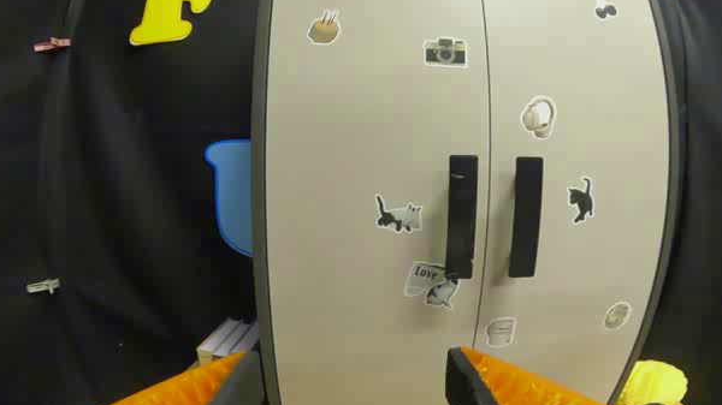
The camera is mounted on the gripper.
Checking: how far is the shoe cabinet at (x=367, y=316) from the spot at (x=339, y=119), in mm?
approx 260 mm
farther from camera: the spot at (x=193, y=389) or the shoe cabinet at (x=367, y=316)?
The shoe cabinet at (x=367, y=316), it's more distant.
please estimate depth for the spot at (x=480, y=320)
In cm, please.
I'd estimate 42.0 cm.
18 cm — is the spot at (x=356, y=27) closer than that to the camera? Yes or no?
no
